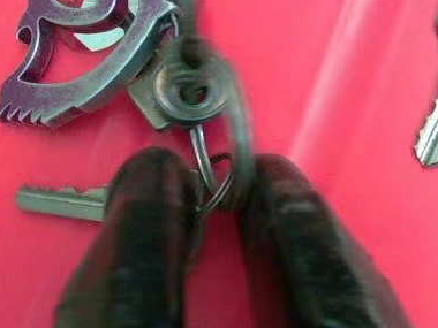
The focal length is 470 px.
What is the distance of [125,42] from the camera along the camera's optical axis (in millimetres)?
112

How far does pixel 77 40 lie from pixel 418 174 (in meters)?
0.087

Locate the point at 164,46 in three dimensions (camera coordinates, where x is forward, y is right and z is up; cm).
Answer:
(11.1, -1.3, 2.8)

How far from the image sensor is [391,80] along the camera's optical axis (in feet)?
0.349

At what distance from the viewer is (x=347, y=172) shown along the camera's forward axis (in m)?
0.103

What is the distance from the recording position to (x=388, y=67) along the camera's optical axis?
10.7 centimetres

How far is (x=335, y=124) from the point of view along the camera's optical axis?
0.344ft

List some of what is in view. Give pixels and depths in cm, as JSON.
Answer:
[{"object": "keys", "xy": [164, 80], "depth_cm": 10.8}]

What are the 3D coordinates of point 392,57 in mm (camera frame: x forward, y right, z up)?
(107, 39, 24)

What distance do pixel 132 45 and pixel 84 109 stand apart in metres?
0.020

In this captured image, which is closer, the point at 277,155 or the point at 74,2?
the point at 277,155

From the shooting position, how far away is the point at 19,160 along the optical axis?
116 millimetres

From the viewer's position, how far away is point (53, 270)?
0.352 ft

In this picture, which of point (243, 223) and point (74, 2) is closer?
point (243, 223)

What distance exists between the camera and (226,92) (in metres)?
0.107

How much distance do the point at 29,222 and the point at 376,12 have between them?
0.097m
